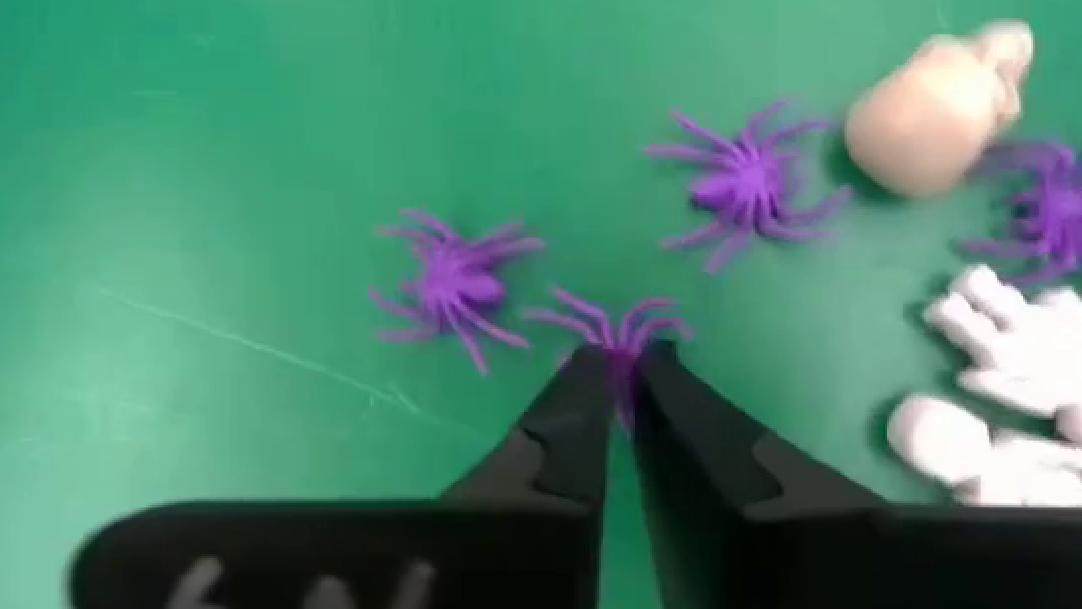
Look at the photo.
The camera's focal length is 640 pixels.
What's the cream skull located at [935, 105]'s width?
1.6 cm.
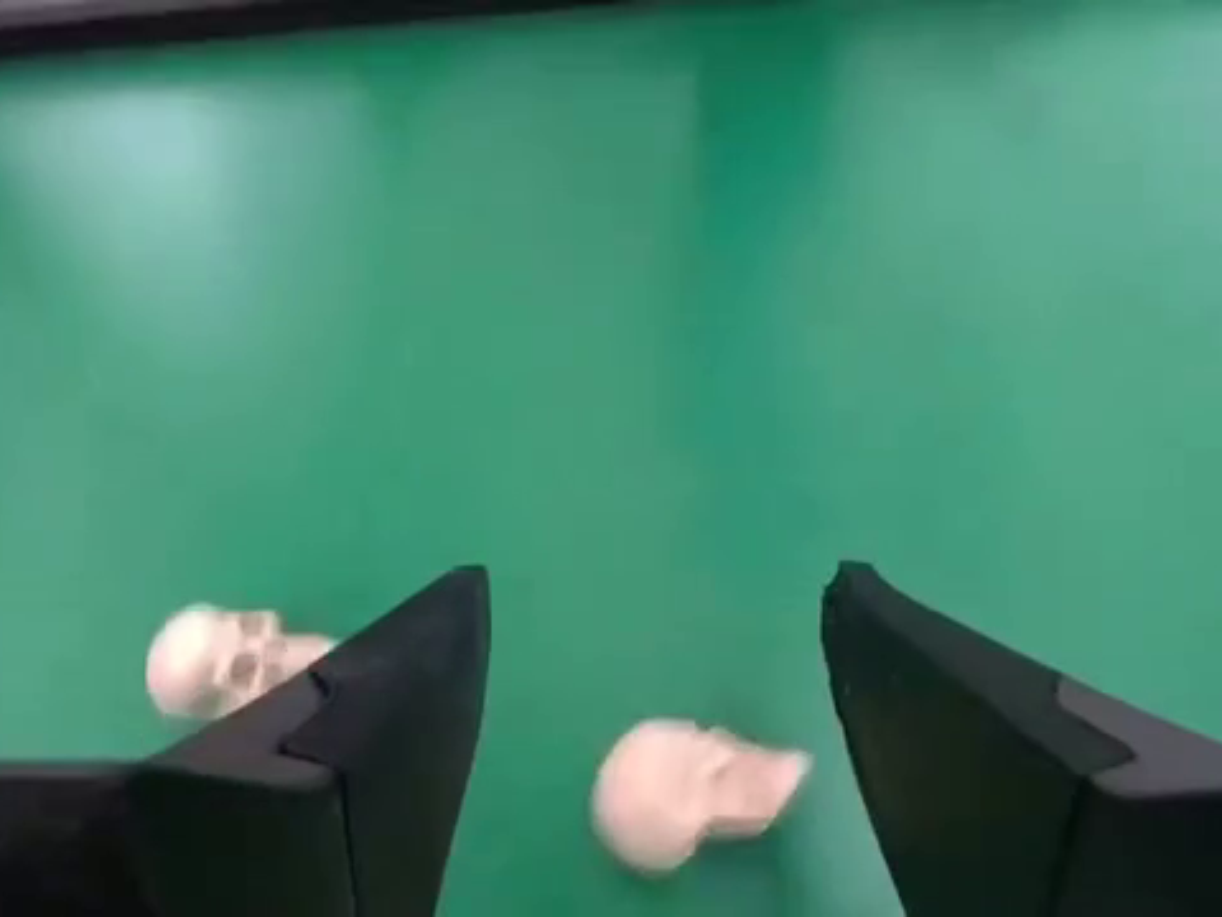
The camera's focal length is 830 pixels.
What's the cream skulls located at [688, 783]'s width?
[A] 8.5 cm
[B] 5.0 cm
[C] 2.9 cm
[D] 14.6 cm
[C] 2.9 cm
